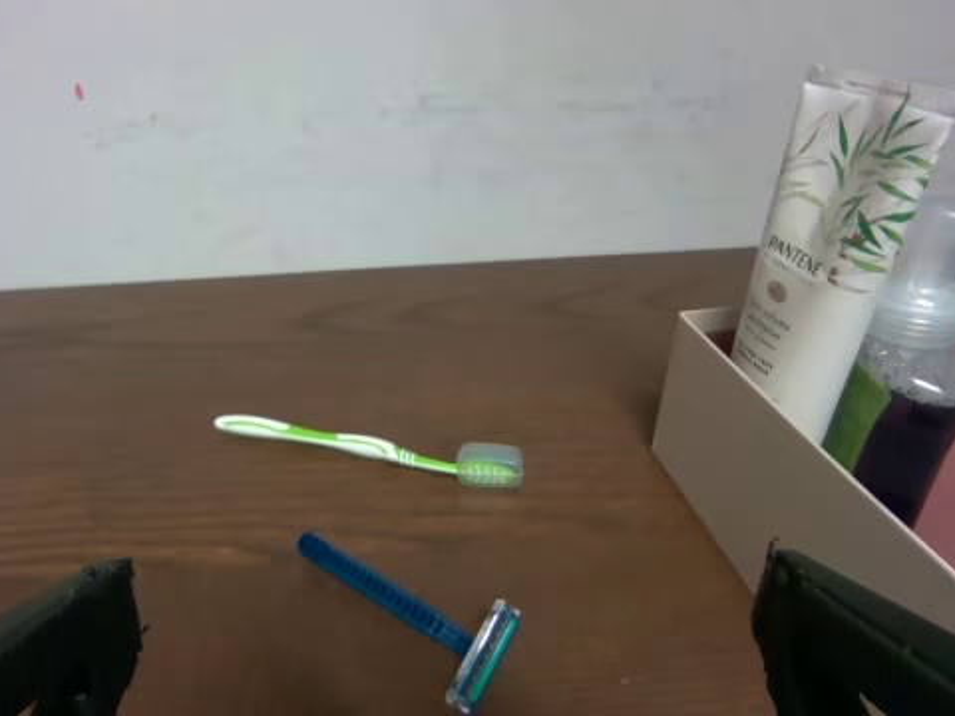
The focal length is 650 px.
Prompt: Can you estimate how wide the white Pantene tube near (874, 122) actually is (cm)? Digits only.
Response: 5.2

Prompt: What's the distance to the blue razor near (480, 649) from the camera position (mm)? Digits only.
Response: 258

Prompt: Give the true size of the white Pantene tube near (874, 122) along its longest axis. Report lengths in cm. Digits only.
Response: 12.6

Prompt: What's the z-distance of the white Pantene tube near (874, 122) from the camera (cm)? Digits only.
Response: 23.4

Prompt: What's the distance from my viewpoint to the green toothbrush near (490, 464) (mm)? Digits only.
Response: 355

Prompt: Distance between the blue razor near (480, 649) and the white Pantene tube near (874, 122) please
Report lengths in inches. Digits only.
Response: 9.8

